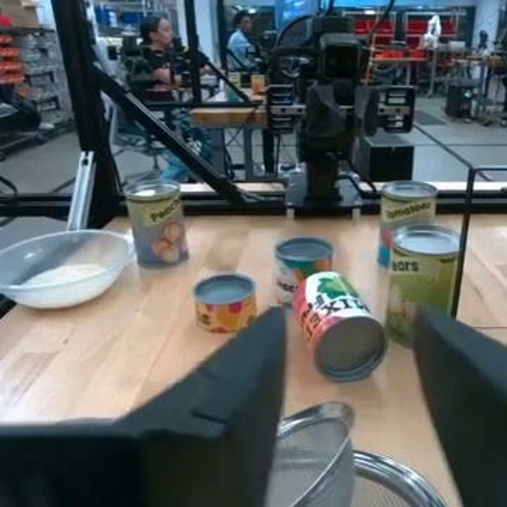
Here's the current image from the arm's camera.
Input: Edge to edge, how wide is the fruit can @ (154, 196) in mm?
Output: 64
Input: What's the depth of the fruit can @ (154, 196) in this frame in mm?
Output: 541
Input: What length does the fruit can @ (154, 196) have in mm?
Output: 108
